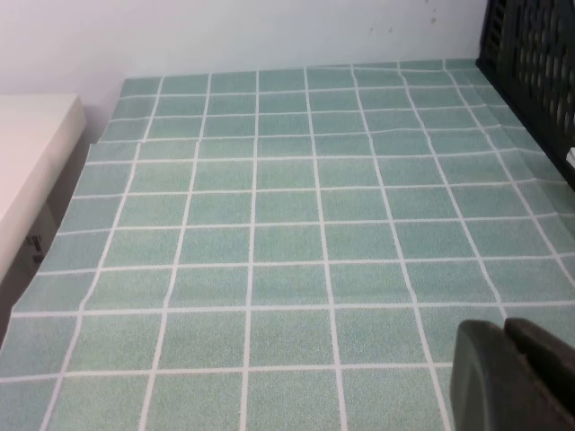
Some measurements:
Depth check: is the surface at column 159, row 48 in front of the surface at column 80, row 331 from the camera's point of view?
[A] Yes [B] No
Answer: B
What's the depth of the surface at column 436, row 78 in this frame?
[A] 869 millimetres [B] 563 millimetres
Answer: B
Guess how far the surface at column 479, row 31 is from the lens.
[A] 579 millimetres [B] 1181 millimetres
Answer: A
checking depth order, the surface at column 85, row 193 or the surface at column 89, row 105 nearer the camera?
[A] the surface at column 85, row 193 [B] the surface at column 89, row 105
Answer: A
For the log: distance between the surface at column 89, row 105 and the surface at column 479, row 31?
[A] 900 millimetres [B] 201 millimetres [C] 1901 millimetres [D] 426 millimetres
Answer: D
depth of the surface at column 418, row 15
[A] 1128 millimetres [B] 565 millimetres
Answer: B
